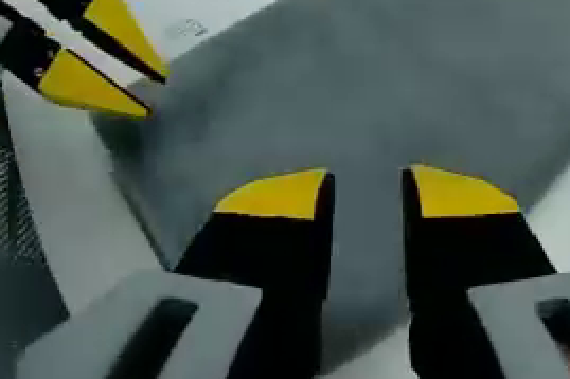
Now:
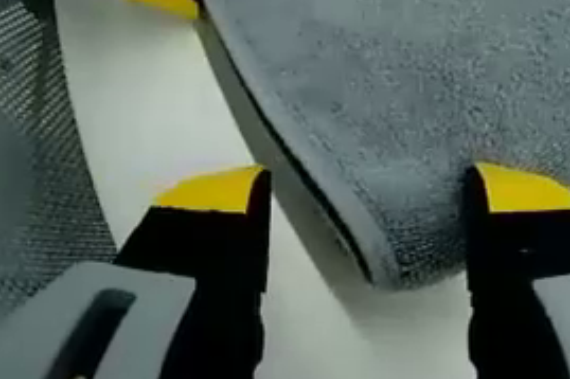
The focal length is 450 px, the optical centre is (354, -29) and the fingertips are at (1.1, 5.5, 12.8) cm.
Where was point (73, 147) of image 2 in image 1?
[46, 278]
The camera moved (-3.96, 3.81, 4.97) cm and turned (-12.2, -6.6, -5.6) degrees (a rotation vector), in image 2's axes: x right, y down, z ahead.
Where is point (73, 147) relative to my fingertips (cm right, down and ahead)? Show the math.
In image 1: (46, 278)
Lens distortion: too large to triangulate
Estimated depth ≈ 14.3 cm
Right of the camera ≈ -11.2 cm
Down from the camera ≈ 7.0 cm
From the fingertips = (right, down, depth) − fingertips = (-11.2, 7.0, 14.3) − (1.1, 5.5, 12.8) = (-12.3, 1.5, 1.5) cm
Is that point where the fingertips would close? no
